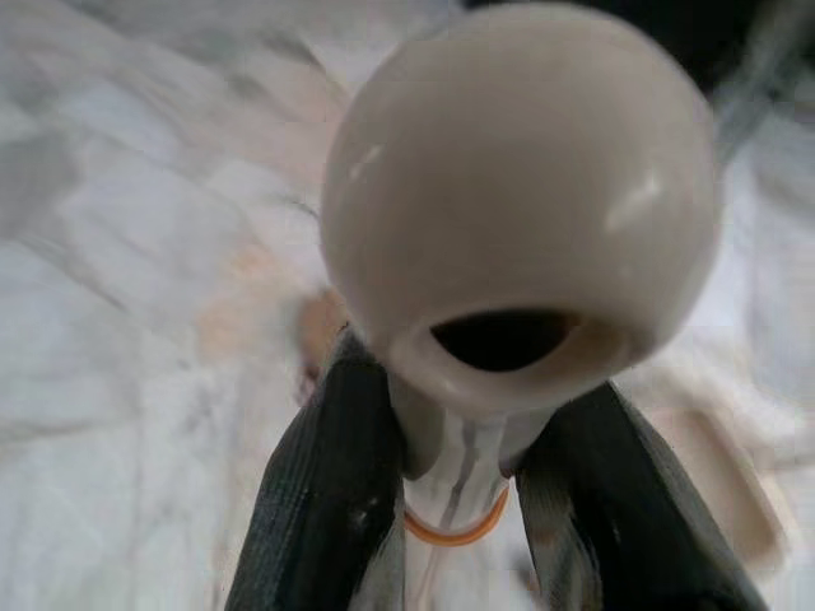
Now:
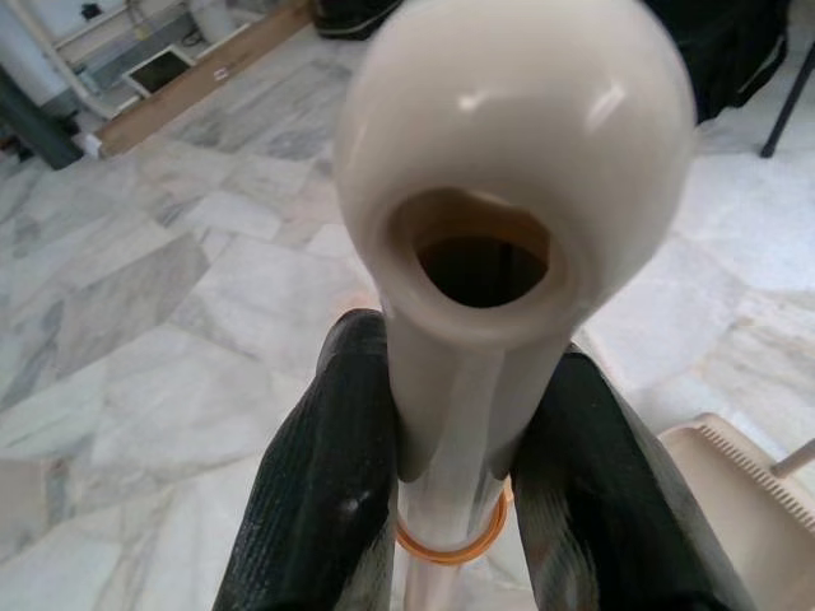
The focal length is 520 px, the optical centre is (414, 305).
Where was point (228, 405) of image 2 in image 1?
[82, 359]
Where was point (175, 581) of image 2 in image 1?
out of view
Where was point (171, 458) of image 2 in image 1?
[0, 414]
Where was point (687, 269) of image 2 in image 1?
hidden
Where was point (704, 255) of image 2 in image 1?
hidden
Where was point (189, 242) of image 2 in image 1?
[61, 144]
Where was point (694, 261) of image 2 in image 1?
hidden
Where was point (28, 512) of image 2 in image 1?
out of view
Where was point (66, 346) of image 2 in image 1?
out of view
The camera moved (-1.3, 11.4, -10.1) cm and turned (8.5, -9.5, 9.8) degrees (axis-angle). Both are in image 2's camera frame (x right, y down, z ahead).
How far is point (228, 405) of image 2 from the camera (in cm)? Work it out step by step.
Same point in image 1: (82, 359)
Lens distortion: small
Without the rotation = (82, 359) rotated by (-8.5, 9.5, -9.8) degrees = (203, 477)
Parallax in y = 477 − 405 = 72 px
Pixels from centre = 477 − 305 = 172 px
Depth = (focal length × move down − pixels from centre × move ahead) / parallax = (520 × 11.4 − 172 × (-10.1)) / 72 = (5928 − (-1737.2)) / 72 = 7665.2 / 72 = 106.5 cm
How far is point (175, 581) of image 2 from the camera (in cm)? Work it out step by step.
Same point in image 1: out of view, so can't triangulate
Depth ≈ 87.4 cm
